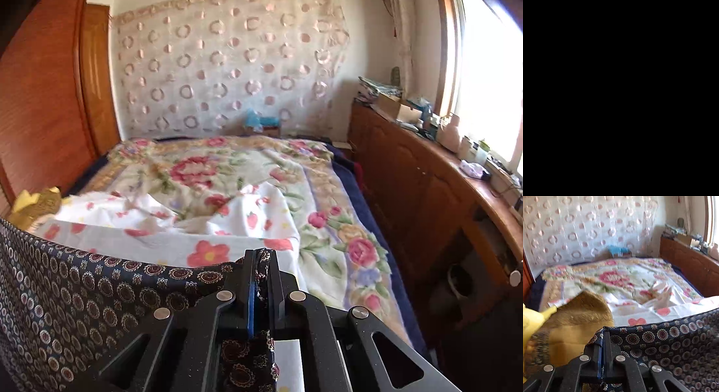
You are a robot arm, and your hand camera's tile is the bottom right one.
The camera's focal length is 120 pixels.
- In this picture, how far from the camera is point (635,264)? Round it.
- 44 inches
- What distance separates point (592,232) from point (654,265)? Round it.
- 40 inches
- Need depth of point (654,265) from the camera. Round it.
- 45 inches
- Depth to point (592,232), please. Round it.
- 59 inches
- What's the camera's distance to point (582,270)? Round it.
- 39 inches
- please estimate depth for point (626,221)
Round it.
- 60 inches
